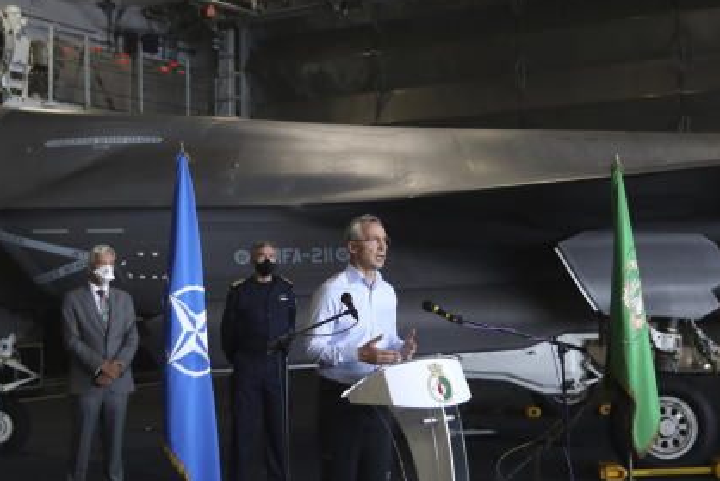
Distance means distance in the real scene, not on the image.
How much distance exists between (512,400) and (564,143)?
470 centimetres

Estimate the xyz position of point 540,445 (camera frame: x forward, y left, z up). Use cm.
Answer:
(804, -140, -156)

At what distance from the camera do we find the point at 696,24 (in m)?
17.2

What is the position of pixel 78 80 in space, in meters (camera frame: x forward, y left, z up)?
(16.63, 4.64, 2.65)

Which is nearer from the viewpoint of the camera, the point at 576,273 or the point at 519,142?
the point at 576,273

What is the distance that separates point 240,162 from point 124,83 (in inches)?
366

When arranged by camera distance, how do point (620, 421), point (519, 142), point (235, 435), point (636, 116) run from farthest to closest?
point (636, 116) > point (519, 142) > point (235, 435) > point (620, 421)

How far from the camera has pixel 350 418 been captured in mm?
4407

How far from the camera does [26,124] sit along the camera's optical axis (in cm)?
904

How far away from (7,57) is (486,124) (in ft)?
28.4

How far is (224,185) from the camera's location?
8802mm

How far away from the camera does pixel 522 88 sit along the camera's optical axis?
18628mm

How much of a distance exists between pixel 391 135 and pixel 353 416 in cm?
556

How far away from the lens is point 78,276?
853 centimetres

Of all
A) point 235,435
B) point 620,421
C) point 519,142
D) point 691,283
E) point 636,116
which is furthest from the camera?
point 636,116

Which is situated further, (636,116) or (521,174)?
(636,116)

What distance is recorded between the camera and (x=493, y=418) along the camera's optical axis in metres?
11.6

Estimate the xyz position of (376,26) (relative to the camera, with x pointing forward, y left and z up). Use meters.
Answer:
(20.07, -0.33, 4.30)

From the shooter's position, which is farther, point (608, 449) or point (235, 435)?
point (608, 449)

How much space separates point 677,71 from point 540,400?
8450mm

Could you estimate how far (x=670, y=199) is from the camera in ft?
25.7

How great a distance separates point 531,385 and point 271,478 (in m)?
3.03

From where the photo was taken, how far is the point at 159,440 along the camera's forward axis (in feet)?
33.0
